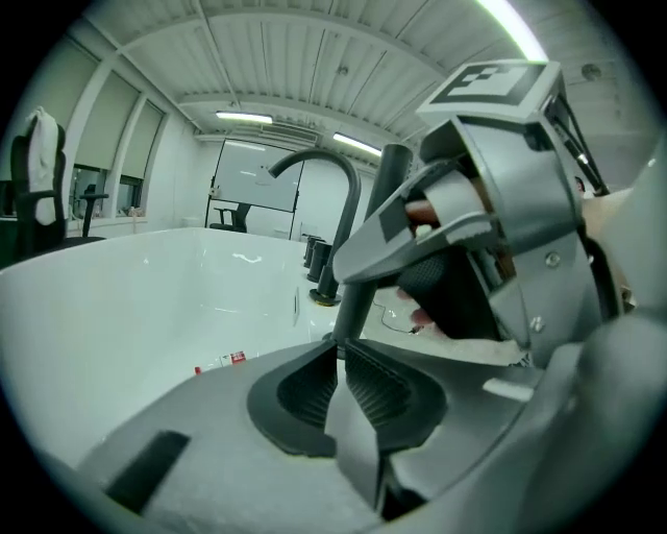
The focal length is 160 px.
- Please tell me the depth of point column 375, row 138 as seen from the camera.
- 105.3 in
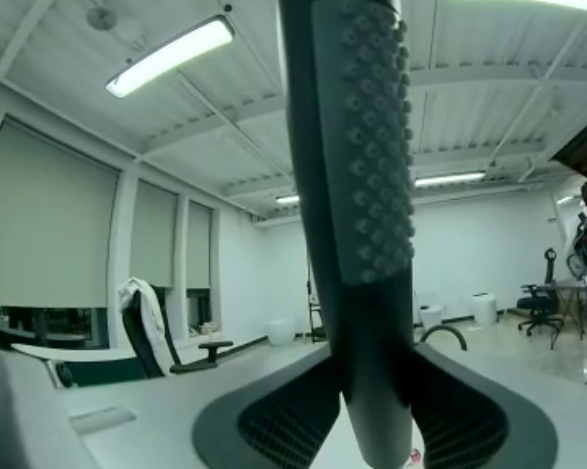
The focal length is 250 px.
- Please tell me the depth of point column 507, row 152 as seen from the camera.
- 105.1 in
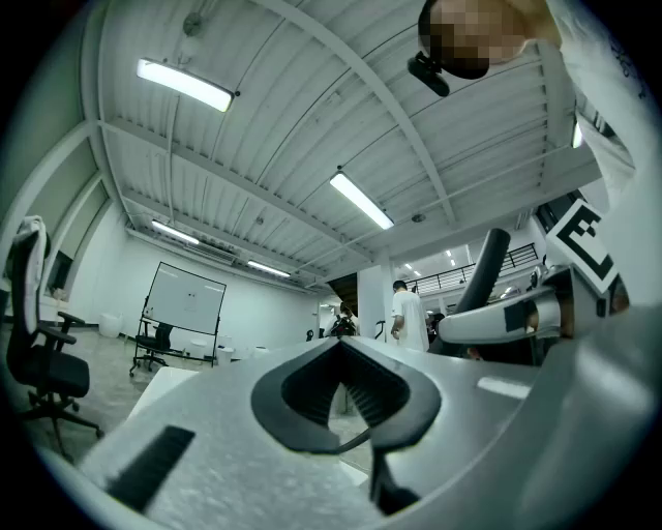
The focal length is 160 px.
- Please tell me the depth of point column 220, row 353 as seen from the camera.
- 114.5 in
